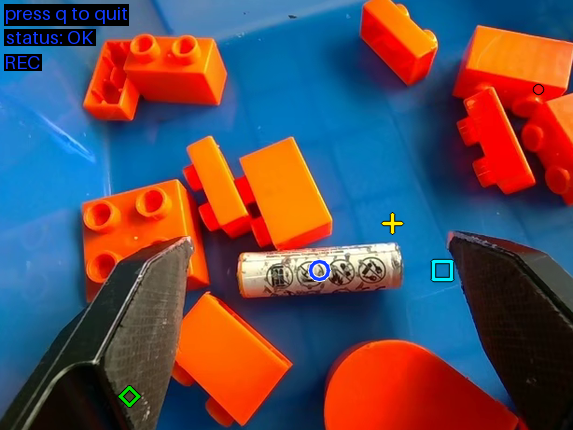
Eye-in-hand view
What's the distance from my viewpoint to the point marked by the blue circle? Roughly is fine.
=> 0.10 m.
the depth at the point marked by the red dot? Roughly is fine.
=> 0.12 m.
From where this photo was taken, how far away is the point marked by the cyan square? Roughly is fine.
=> 0.11 m.
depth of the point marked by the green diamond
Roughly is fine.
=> 0.06 m.
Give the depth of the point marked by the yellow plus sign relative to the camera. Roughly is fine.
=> 0.12 m.
